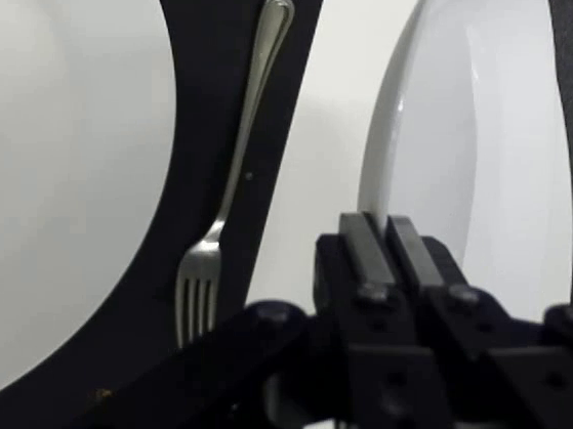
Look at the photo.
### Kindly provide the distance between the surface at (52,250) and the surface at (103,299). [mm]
Around 31 millimetres

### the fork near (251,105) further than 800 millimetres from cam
No

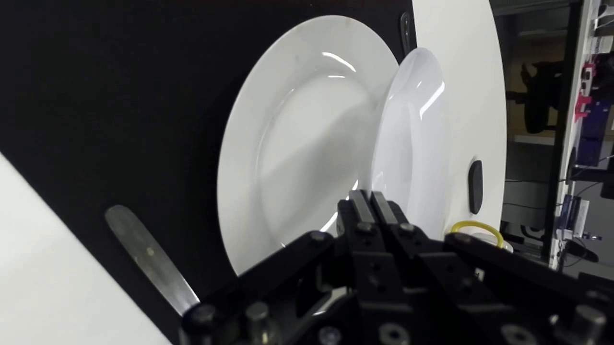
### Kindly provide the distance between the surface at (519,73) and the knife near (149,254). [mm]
Around 3402 millimetres

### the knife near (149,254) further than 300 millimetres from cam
No

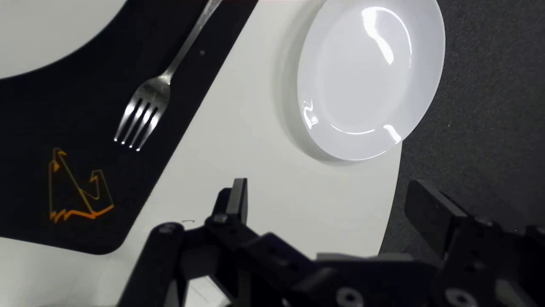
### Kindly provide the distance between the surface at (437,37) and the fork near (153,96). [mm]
Around 297 millimetres

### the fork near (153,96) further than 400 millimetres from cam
No

